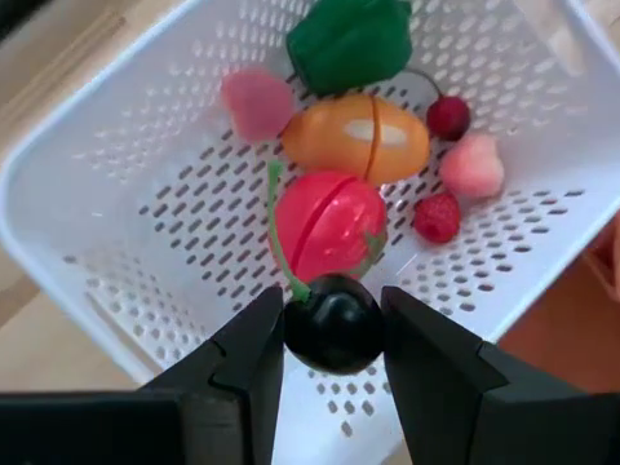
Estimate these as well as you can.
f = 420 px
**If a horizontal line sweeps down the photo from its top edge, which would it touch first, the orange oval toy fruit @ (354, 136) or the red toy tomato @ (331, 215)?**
the orange oval toy fruit

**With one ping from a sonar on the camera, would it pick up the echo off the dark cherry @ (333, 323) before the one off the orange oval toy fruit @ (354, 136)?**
yes

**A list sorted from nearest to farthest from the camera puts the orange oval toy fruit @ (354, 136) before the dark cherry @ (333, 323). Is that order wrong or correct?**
wrong

